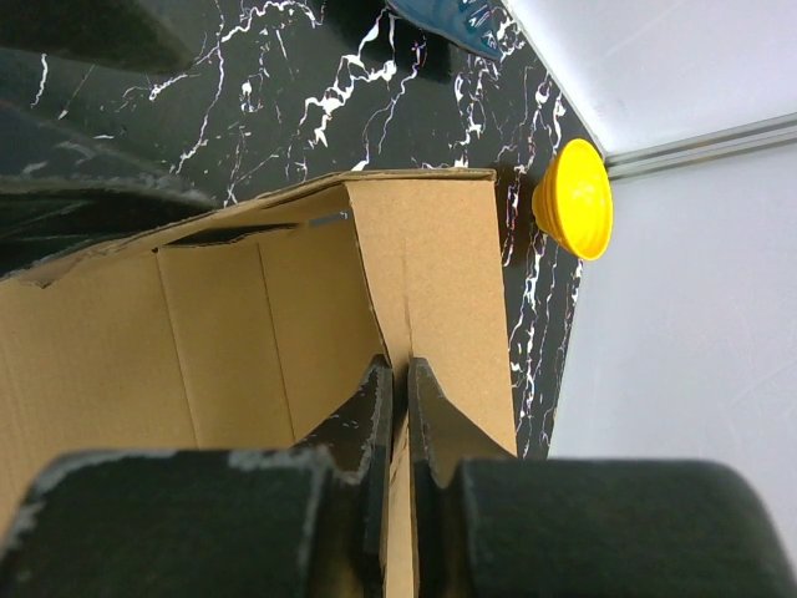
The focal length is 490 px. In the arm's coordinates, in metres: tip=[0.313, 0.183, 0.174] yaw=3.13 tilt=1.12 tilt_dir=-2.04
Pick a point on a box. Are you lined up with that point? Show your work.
Box: pixel (222, 329)
Going straight down, the gripper lands at: (199, 356)
Offset right in the picture ≈ 0.014 m
Offset up in the picture ≈ 0.015 m
Picture right, in the arm's axes = (cos(yaw), sin(yaw)) = (cos(3.13), sin(3.13)) = (-1.000, 0.012)
Picture up, in the arm's axes = (-sin(yaw), cos(yaw)) = (-0.012, -1.000)
Move = offset right × picture right + offset up × picture up = 0.014 × (-1.000, 0.012) + 0.015 × (-0.012, -1.000) = (-0.014, -0.015) m
Target = tip + move = (0.313, 0.183) + (-0.014, -0.015) = (0.299, 0.168) m
Length of the move = √((-0.014)² + (-0.015)²) = 0.021 m
Lined up (within 0.02 m)? 0.021 ≥ 0.02, so no
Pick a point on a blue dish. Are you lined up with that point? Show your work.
Blue dish: pixel (463, 21)
Going straight down, the gripper lands at: (199, 356)
Offset right in the picture ≈ 0.217 m
Offset up in the picture ≈ 0.286 m
Picture right, in the arm's axes = (cos(yaw), sin(yaw)) = (cos(3.13), sin(3.13)) = (-1.000, 0.012)
Picture up, in the arm's axes = (-sin(yaw), cos(yaw)) = (-0.012, -1.000)
Move = offset right × picture right + offset up × picture up = 0.217 × (-1.000, 0.012) + 0.286 × (-0.012, -1.000) = (-0.220, -0.283) m
Target = tip + move = (0.313, 0.183) + (-0.220, -0.283) = (0.093, -0.100) m
Length of the move = √((-0.220)² + (-0.283)²) = 0.358 m
Lined up (within 0.02 m)? 0.358 ≥ 0.02, so no
